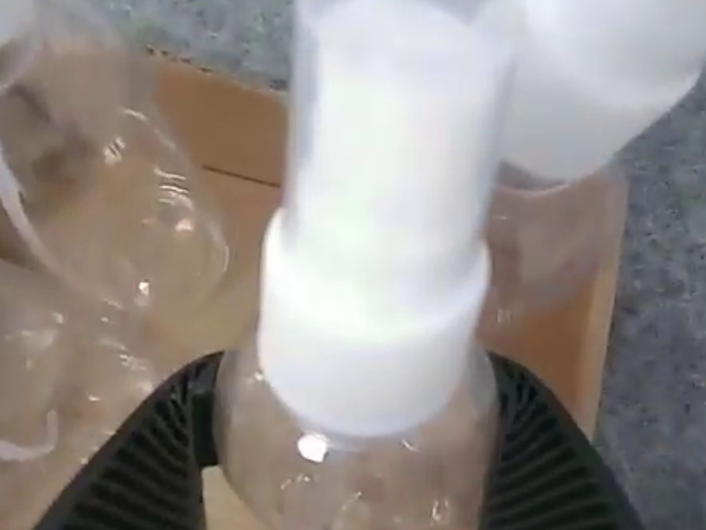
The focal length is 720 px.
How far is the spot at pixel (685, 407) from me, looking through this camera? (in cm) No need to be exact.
20 cm

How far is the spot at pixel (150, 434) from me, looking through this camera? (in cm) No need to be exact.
11 cm

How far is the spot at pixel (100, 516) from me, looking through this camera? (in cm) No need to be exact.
9 cm

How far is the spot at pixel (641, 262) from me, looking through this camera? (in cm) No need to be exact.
21 cm

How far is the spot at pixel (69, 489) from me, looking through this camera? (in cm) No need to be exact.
9 cm

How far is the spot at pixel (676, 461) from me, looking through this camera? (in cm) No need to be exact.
19 cm

